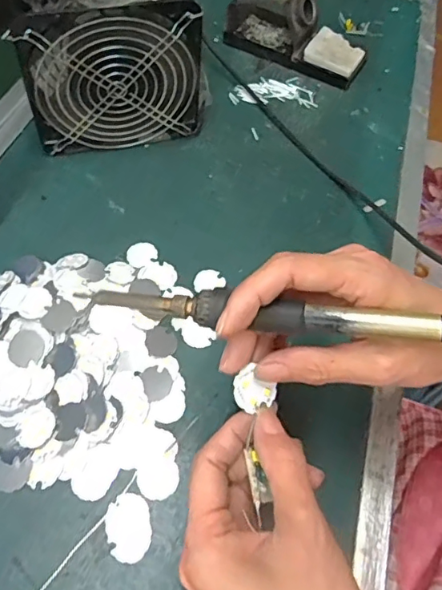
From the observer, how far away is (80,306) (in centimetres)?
38.2

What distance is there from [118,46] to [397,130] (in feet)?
0.980

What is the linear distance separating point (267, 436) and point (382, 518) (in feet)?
0.427

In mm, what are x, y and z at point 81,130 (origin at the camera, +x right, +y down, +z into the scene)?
(-128, -152, 442)

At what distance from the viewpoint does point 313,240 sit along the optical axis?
445 millimetres

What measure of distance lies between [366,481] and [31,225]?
1.038ft

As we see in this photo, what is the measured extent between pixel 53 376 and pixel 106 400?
0.132 ft

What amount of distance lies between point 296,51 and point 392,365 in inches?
16.27

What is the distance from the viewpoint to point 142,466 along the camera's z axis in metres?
0.348

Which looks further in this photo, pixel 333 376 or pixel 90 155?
pixel 90 155

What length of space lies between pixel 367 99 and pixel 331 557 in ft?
1.478

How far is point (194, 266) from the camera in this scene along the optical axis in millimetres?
423

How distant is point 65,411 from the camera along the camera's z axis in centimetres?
35.4

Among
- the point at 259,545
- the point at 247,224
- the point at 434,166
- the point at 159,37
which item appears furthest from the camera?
the point at 434,166

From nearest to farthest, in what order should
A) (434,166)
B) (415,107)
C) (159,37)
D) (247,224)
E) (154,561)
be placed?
(154,561), (159,37), (247,224), (415,107), (434,166)

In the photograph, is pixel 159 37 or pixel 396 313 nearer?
pixel 396 313

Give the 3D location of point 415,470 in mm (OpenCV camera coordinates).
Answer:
(166, 142, 485)

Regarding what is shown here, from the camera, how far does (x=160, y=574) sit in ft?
1.078

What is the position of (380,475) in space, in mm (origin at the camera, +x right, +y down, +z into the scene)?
(101, 110, 361)

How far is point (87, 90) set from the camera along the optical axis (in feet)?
1.336

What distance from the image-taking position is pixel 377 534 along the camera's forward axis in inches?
13.64

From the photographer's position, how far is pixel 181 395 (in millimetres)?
374

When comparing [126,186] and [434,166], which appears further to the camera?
[434,166]
